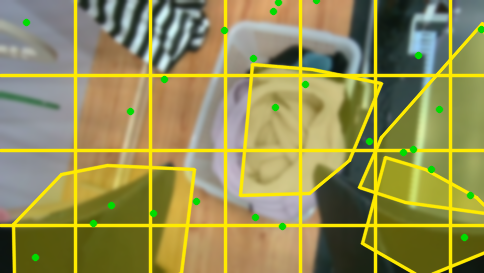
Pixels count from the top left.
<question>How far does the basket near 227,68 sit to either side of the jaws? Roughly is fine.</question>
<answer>4 centimetres left</answer>
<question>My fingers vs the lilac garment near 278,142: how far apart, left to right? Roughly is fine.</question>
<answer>5 centimetres right</answer>
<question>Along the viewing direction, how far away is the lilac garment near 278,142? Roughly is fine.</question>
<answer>36 centimetres</answer>
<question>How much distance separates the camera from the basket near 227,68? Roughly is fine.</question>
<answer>52 centimetres</answer>
